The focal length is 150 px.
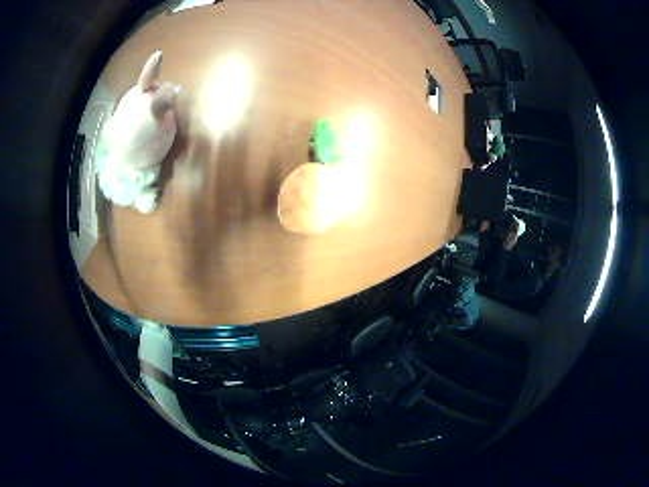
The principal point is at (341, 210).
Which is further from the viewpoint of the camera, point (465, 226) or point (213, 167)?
point (465, 226)

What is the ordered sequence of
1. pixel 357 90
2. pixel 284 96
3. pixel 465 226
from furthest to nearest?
pixel 465 226
pixel 357 90
pixel 284 96

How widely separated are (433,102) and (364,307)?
2.17 metres

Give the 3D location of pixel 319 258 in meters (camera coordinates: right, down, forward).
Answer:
(-0.047, 0.104, 0.300)

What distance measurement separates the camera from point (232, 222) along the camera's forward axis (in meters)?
0.19

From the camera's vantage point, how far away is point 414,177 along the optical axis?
437mm

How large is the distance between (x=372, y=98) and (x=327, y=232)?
30.2 centimetres

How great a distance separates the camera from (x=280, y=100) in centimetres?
19.0

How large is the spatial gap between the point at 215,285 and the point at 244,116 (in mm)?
270

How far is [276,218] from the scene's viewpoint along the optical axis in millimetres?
233

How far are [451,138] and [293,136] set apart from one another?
0.73 m

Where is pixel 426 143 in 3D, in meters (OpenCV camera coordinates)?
(0.284, -0.219, 0.444)

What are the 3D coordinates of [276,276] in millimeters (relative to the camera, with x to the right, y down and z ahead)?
(-122, 128, 253)

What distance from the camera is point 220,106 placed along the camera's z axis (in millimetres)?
144

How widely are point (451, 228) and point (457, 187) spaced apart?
0.860 ft

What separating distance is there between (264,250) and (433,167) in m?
0.58

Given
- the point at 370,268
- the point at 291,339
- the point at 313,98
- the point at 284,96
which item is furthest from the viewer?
the point at 291,339

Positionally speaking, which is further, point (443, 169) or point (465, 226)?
point (465, 226)

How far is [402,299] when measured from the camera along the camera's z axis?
79.75 inches

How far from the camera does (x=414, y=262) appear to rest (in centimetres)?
58.7

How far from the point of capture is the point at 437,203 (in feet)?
1.94

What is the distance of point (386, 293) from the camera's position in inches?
78.93

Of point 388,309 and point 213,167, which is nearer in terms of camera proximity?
point 213,167
